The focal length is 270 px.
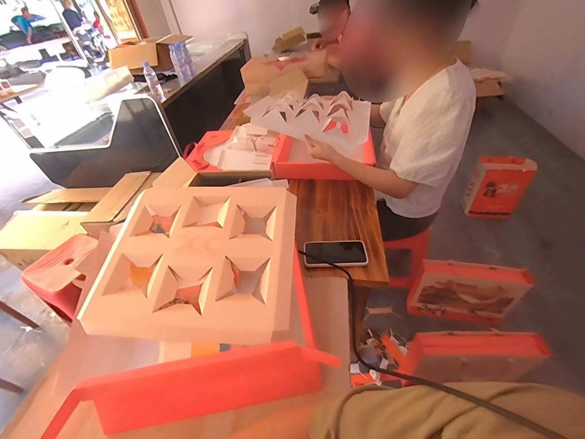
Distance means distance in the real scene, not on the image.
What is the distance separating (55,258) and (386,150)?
138.5 centimetres

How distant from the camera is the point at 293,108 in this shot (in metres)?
0.94

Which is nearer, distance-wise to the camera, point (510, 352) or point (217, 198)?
point (217, 198)

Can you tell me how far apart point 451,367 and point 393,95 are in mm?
1281

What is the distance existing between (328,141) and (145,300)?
26.70 inches

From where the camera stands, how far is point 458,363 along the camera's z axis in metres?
0.81

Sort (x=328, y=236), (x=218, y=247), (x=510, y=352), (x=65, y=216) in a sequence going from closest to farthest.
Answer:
(x=218, y=247) < (x=328, y=236) < (x=510, y=352) < (x=65, y=216)

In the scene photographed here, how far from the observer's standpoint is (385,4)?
1039 millimetres

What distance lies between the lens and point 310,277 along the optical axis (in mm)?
631

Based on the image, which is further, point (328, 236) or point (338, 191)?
point (338, 191)

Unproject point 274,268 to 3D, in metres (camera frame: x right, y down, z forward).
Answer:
(-0.032, 0.091, 0.489)

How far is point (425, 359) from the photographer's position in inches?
32.74

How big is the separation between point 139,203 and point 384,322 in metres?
1.17

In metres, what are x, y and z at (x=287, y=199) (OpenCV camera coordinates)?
(-0.010, -0.042, 0.567)

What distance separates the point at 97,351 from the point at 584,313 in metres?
1.69

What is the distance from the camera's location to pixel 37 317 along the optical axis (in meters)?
1.41

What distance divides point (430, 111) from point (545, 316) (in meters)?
1.12

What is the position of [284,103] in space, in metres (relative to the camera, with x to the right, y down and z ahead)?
(-0.027, -0.394, 0.899)

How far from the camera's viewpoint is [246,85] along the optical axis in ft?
5.52

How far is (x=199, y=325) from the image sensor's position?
0.45 metres

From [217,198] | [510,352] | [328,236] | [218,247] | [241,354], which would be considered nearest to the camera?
[241,354]

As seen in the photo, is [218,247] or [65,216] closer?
[218,247]

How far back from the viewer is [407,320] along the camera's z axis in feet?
4.32
